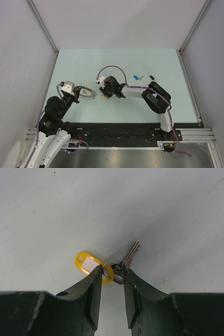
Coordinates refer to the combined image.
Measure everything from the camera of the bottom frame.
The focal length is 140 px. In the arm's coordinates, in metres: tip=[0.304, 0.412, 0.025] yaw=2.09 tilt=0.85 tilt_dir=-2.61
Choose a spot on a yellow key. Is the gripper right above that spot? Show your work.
Yellow key: at (91, 265)
Spot straight below the gripper: (112, 268)
Offset right in the picture ≈ -0.022 m
Offset up in the picture ≈ 0.003 m
Picture right, in the arm's axes = (cos(yaw), sin(yaw)) = (cos(2.09), sin(2.09)) = (-0.496, 0.868)
Picture up, in the arm's axes = (-sin(yaw), cos(yaw)) = (-0.868, -0.496)
Move = offset right × picture right + offset up × picture up = -0.022 × (-0.496, 0.868) + 0.003 × (-0.868, -0.496) = (0.008, -0.021) m
Goal = tip + move = (0.304, 0.412) + (0.008, -0.021) = (0.312, 0.391) m
Length of the move = √(0.008² + (-0.021)²) = 0.022 m
Lined up (within 0.02 m)? 0.022 ≥ 0.02, so no
